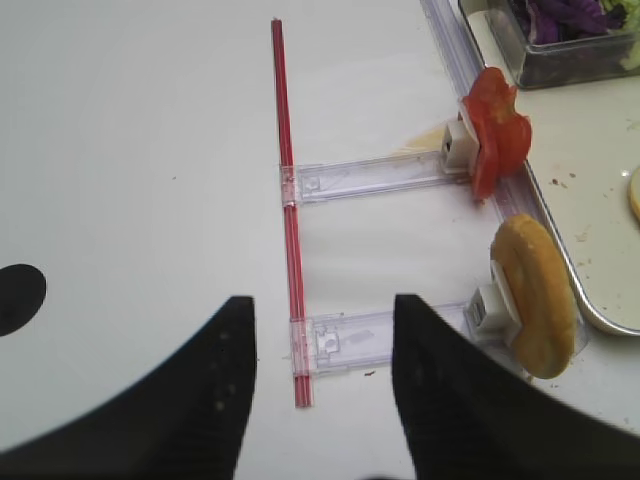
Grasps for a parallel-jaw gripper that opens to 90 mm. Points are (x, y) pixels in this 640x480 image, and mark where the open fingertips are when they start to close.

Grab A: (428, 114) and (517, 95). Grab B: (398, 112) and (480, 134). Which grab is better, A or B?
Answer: A

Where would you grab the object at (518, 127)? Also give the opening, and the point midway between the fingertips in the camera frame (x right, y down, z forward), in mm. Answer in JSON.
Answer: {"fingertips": [[455, 103], [511, 184]], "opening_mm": 90, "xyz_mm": [125, -59, 382]}

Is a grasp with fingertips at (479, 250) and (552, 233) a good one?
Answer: Yes

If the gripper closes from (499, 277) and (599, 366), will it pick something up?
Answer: No

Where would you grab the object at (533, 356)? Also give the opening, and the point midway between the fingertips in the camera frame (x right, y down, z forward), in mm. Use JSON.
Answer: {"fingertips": [[481, 274], [578, 274]], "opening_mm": 52, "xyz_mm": [117, 32, 276]}

